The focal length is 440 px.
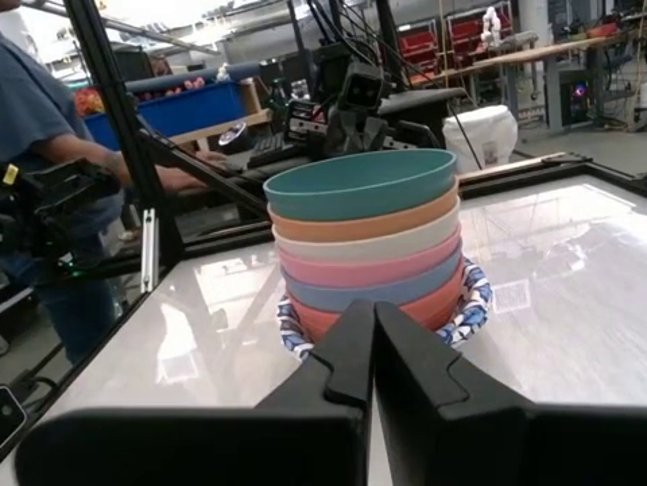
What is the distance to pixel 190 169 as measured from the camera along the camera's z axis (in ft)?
2.58

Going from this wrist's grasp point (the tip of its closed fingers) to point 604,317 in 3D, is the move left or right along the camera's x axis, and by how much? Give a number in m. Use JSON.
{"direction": "right", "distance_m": 0.249}

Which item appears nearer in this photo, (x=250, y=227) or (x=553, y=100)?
(x=250, y=227)

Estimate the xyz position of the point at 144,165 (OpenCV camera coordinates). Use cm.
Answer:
(-30.6, -13.3, 74.4)

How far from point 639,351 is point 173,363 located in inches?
18.10

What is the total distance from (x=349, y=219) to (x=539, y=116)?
5.57 meters

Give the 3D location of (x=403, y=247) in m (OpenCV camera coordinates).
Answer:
(0.053, 0.003, 0.288)

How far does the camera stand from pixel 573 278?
1.532 ft

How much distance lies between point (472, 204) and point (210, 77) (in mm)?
2601

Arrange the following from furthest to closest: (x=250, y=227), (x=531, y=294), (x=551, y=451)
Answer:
(x=250, y=227), (x=531, y=294), (x=551, y=451)

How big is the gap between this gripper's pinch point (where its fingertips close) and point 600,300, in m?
0.41

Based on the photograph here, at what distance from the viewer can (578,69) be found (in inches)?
181.17

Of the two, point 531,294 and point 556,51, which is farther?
point 556,51

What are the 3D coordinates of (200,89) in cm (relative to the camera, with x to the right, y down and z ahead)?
(-79.9, -99.0, 281.5)

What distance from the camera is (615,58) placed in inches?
177.27

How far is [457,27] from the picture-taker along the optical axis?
4869mm

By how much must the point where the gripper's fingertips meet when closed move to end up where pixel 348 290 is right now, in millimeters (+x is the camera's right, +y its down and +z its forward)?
(6, 14, 193)

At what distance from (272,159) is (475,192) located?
0.71 m

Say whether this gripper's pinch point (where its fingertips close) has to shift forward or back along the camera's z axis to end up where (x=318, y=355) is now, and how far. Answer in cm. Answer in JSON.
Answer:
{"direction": "back", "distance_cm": 3.6}

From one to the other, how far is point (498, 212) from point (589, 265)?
0.654ft

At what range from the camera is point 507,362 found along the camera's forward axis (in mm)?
367

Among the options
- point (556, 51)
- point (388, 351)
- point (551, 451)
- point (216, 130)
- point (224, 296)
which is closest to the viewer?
point (551, 451)

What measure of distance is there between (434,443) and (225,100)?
307.4 centimetres

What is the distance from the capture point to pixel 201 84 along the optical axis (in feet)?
9.38

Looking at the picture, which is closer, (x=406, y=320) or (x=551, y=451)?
(x=551, y=451)

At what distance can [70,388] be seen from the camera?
508 mm

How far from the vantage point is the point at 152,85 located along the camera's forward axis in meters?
2.75
